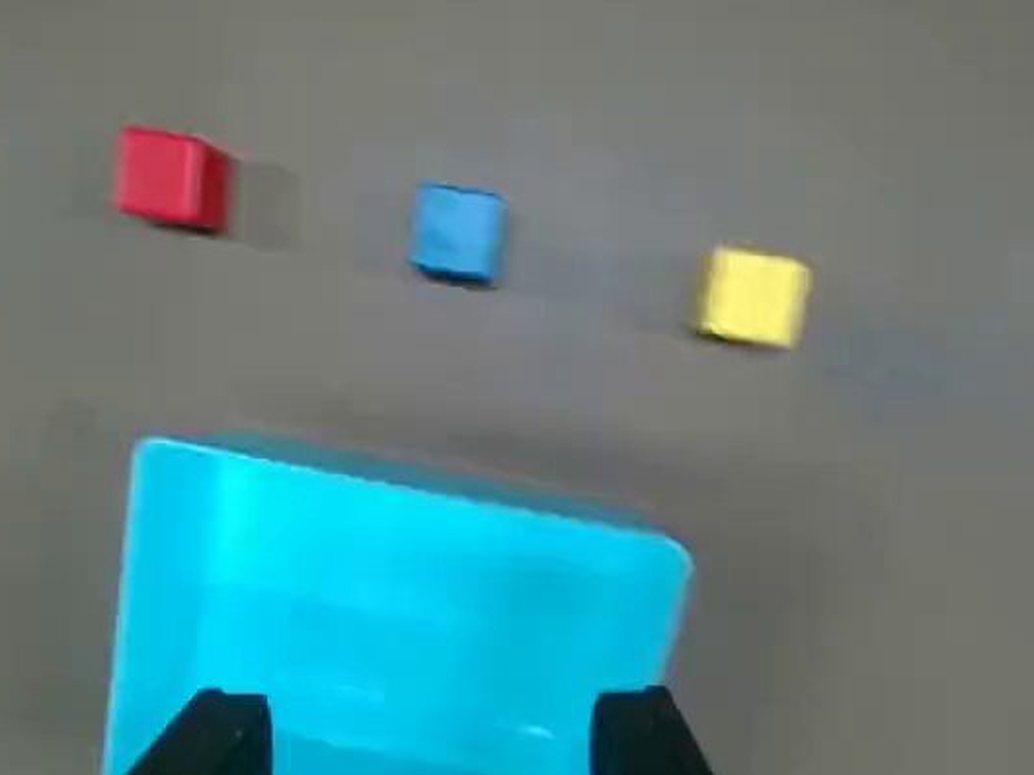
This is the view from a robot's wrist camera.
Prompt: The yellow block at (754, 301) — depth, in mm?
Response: Roughly 448 mm.

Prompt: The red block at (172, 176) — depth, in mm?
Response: Roughly 452 mm.

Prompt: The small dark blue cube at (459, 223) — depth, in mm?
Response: Roughly 447 mm.

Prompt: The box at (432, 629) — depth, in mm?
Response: Roughly 547 mm.

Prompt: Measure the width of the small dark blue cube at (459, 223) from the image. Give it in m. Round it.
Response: roughly 0.05 m

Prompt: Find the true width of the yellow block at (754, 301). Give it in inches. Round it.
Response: That'd be about 2 in.

